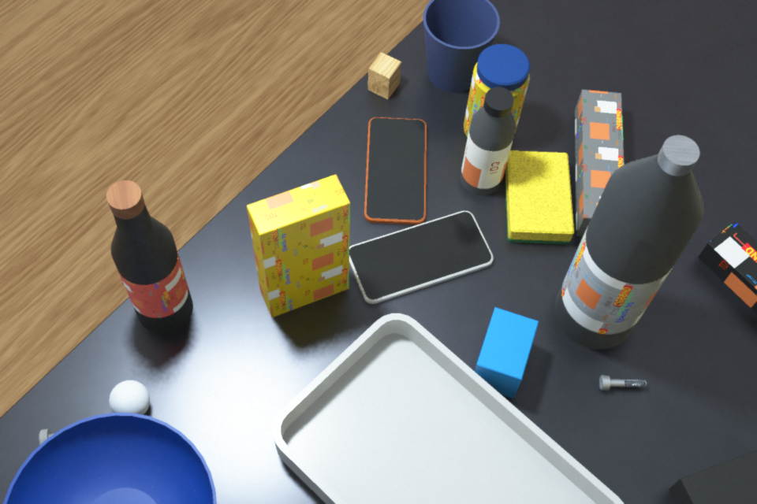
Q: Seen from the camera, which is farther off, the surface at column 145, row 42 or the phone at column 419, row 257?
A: surface at column 145, row 42
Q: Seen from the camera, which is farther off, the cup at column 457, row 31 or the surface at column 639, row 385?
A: cup at column 457, row 31
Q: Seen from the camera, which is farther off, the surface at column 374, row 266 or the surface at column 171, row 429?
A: surface at column 374, row 266
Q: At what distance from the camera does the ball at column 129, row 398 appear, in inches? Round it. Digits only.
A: 38
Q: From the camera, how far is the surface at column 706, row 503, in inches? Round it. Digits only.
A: 37
